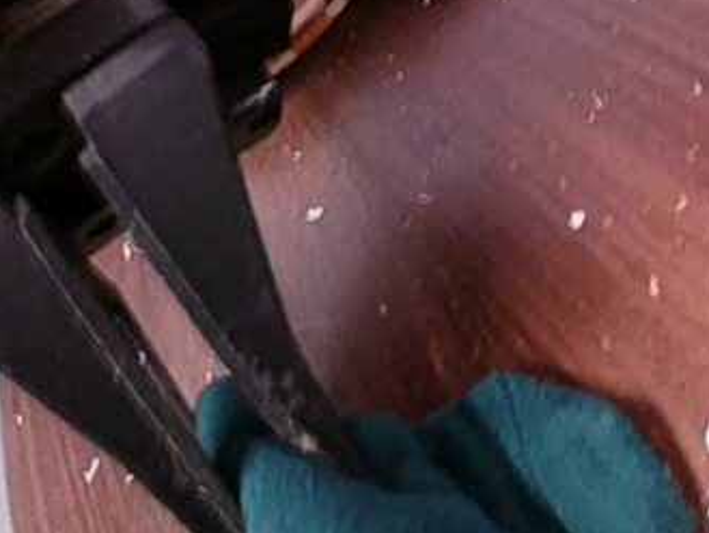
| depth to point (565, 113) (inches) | 6 |
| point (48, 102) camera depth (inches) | 4 |
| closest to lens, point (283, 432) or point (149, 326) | point (283, 432) |
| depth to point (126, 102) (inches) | 4 |
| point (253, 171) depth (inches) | 8 |
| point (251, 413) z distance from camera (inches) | 4 |
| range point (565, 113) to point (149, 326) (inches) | 5 |
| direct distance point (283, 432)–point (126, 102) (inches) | 2 |
